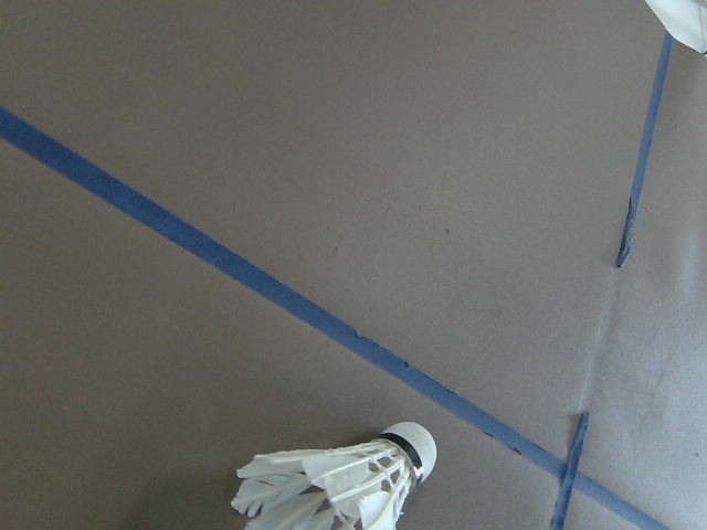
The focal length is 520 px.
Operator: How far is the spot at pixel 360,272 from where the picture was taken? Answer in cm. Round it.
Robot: 26 centimeters
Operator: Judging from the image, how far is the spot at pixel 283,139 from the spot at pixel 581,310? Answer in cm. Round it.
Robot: 23 centimeters
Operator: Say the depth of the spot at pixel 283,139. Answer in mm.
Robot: 247 millimeters
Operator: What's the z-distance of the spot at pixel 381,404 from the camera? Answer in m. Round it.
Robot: 0.25 meters
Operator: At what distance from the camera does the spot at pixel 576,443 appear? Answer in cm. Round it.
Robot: 33 centimeters
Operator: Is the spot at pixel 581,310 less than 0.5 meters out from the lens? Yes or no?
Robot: yes
